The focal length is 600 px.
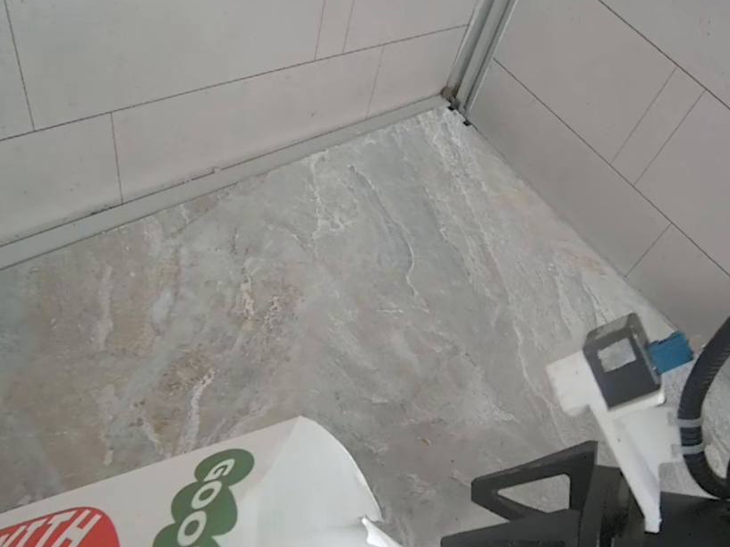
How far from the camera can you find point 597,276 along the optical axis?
2.180 feet

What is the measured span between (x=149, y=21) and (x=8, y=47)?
0.327ft

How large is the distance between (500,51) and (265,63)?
0.331 m

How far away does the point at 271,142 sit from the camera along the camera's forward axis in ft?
2.210

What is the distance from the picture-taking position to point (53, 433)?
1.358ft

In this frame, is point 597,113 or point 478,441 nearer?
point 478,441

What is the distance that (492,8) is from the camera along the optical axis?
756 mm

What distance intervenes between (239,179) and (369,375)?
0.765 feet

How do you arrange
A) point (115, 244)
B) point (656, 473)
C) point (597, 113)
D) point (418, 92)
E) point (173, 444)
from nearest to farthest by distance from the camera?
point (656, 473), point (173, 444), point (115, 244), point (597, 113), point (418, 92)

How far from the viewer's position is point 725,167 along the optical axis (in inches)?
24.87

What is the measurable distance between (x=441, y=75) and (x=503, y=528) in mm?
628

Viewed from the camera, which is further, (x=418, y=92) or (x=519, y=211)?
(x=418, y=92)

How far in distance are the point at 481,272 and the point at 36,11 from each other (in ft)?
1.358

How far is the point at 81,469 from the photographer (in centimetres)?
40.3

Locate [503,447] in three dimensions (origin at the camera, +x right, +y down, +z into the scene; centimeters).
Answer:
(11.9, 14.3, 49.4)

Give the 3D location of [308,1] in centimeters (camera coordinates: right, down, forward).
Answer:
(-4.9, -22.3, 58.6)

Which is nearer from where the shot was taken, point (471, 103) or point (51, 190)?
point (51, 190)

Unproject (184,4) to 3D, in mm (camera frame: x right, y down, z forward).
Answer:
(-137, -188, 506)

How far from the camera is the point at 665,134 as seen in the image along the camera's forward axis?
0.667m

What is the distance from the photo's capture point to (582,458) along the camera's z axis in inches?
12.85

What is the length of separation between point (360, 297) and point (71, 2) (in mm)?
292

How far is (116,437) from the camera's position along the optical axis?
1.385 feet

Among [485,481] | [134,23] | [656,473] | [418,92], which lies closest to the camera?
[656,473]
